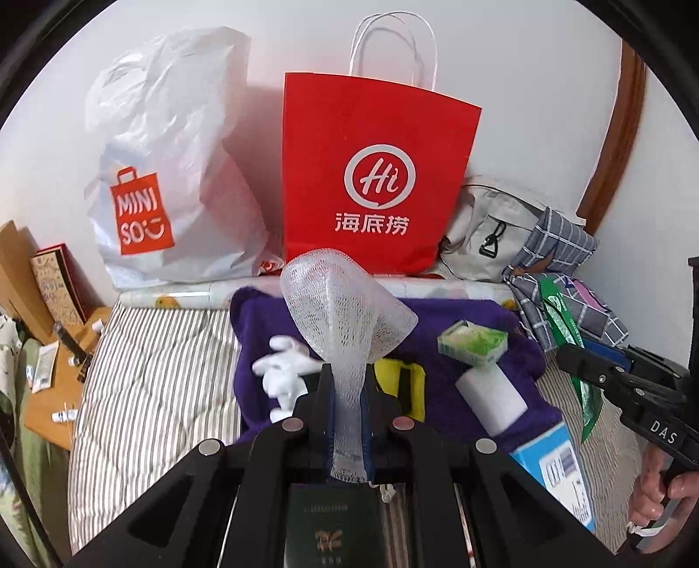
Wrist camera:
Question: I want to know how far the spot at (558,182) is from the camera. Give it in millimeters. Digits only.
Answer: 425

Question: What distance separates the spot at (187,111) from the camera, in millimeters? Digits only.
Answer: 175

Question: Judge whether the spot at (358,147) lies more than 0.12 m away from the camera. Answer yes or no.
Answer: Yes.

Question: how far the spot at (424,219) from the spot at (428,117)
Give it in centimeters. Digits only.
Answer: 14.1

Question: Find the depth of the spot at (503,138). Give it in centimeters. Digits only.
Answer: 35.8

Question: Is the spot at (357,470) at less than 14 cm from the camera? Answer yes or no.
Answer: Yes.

